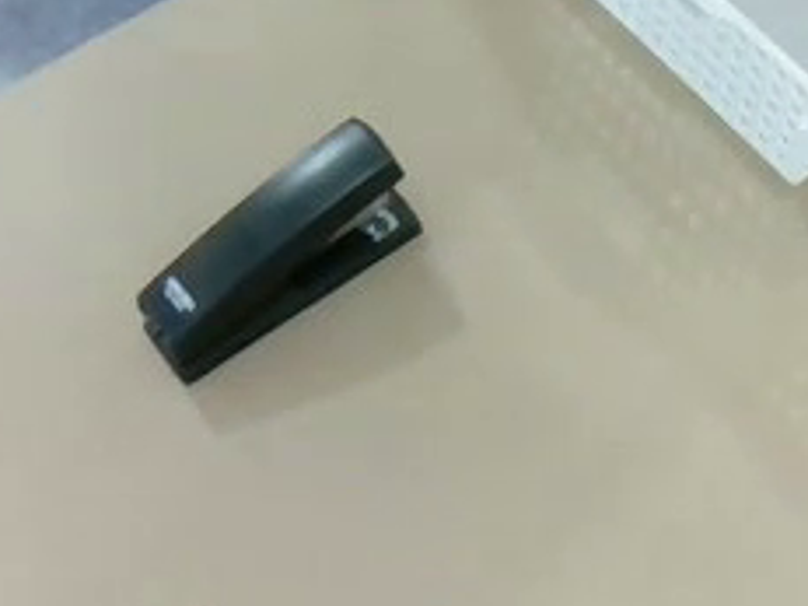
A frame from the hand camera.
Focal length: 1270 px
Query: Along the viewing direction, how far away is the stapler seen at (278, 246)?
Options: 25 centimetres | 47 centimetres | 13 centimetres | 7 centimetres
Result: 47 centimetres
Query: Actual length of the stapler seen at (278, 246), please.
Options: 6 centimetres | 11 centimetres | 16 centimetres | 8 centimetres
Result: 11 centimetres
